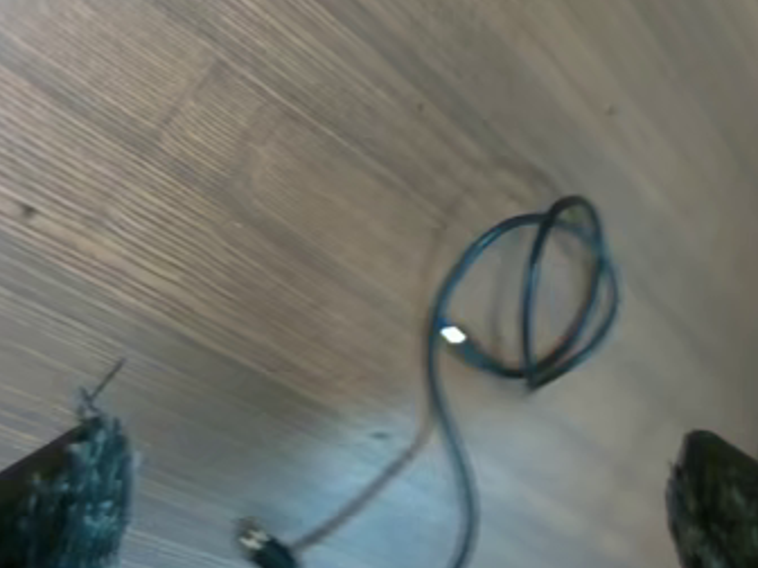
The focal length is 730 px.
The coil at 438,368 within 60 centimeters of the fingers' ends? (yes/no) yes
